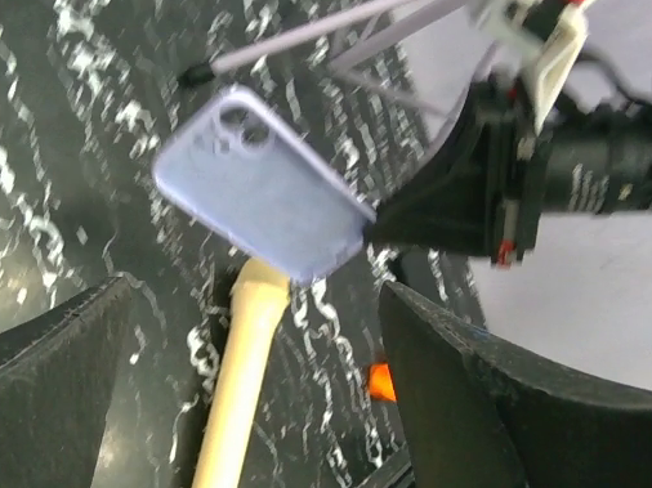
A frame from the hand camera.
the phone case measured width	7.9 cm
sensor-to-phone case distance	29.8 cm
